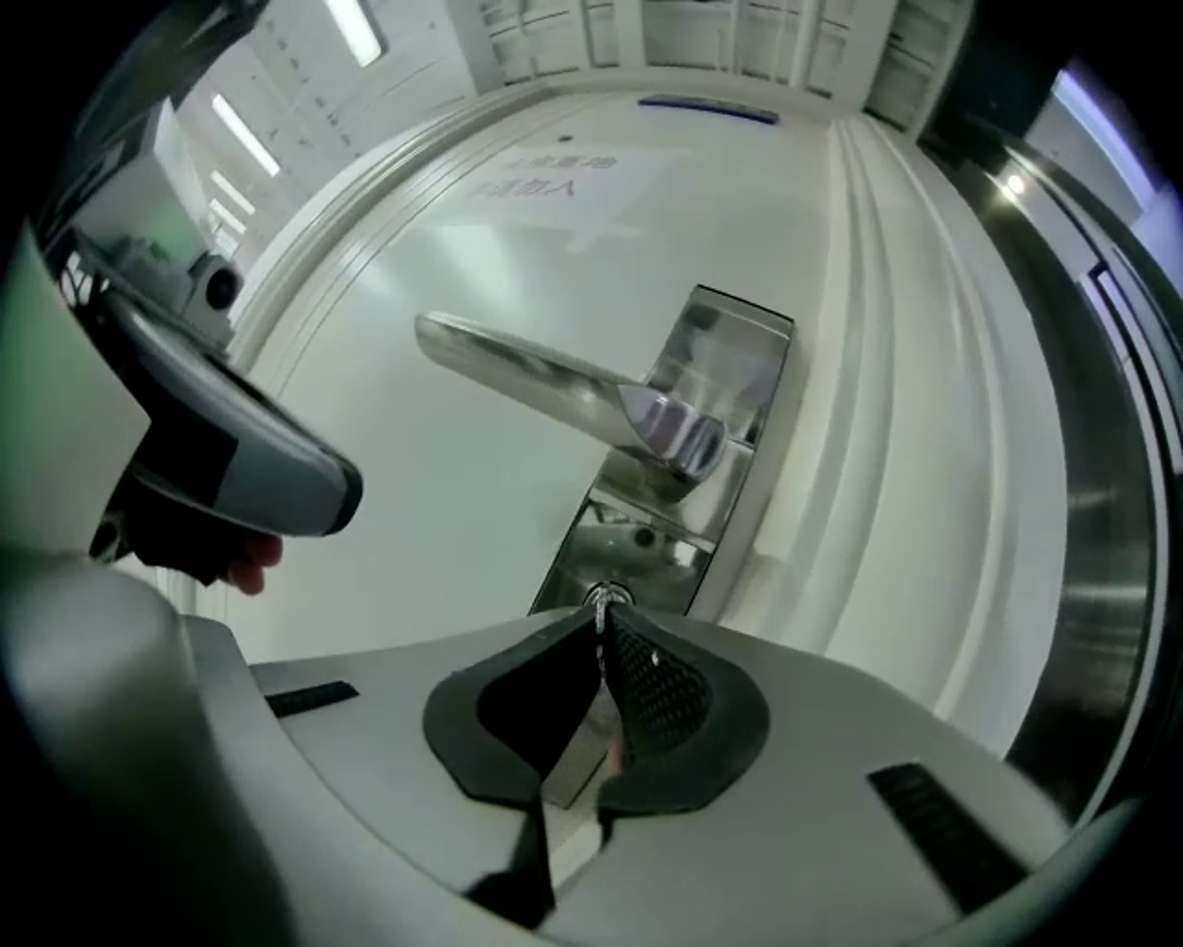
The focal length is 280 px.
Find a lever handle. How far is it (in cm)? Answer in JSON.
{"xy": [621, 413], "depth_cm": 7.7}
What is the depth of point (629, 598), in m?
0.115
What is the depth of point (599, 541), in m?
0.125
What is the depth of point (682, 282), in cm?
16.5
